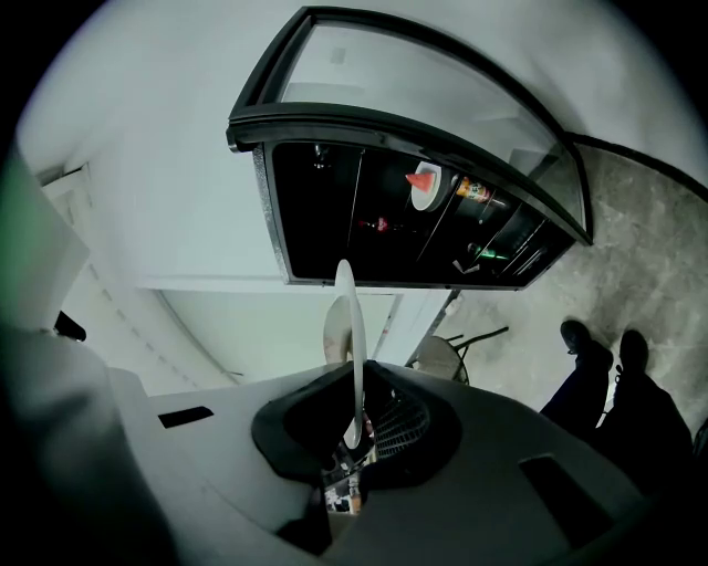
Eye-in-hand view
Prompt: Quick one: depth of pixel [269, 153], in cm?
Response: 19.1 cm

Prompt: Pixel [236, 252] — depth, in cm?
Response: 73.9 cm

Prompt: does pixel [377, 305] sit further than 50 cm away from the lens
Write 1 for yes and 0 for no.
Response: 1

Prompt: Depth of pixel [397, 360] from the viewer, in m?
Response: 1.775 m

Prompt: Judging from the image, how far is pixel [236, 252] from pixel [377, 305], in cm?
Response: 91.7 cm

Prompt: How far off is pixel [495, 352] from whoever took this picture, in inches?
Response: 31.1 in

